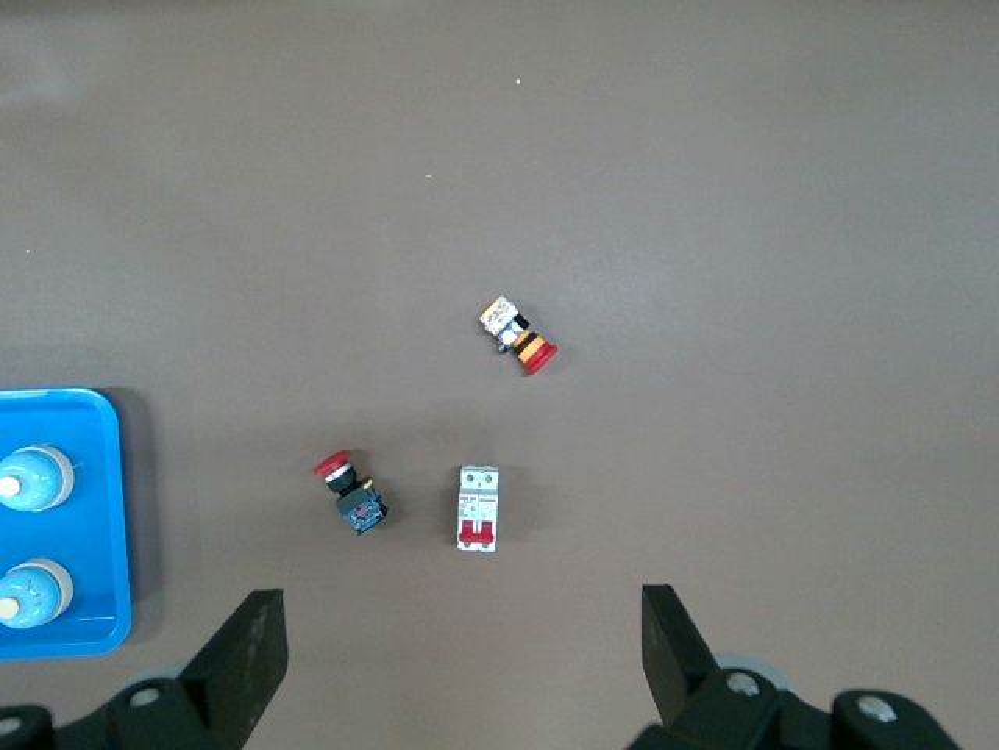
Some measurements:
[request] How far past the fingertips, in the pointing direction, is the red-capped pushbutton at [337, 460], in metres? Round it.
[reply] 0.41
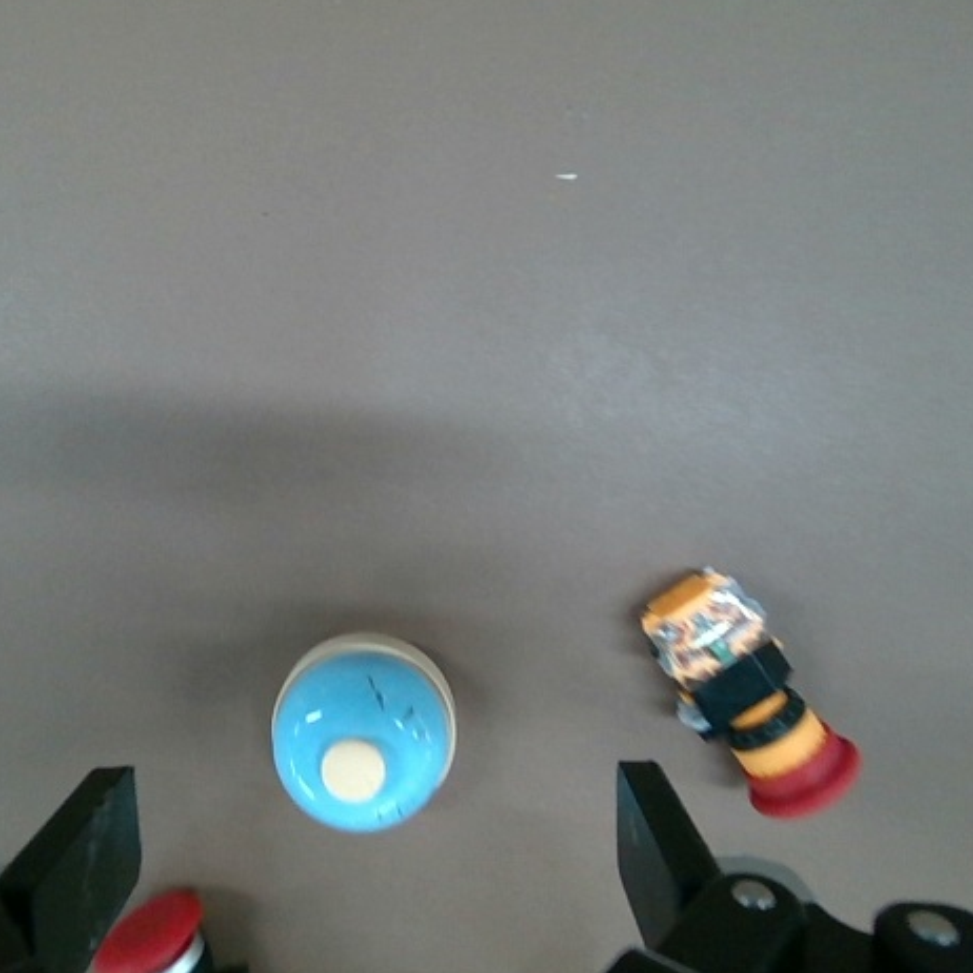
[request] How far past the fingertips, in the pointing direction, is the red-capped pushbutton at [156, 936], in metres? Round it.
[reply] 0.10
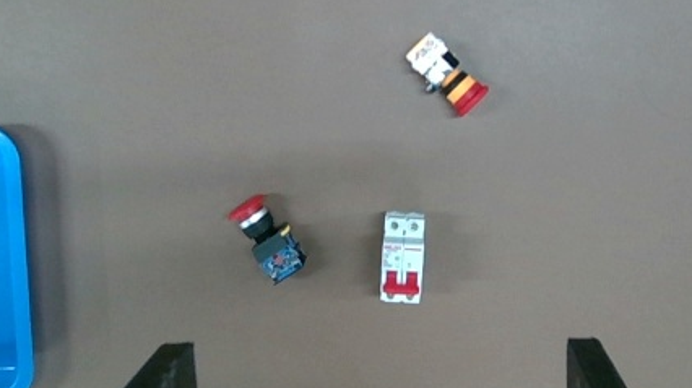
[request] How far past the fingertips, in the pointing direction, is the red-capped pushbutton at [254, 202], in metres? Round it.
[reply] 0.41
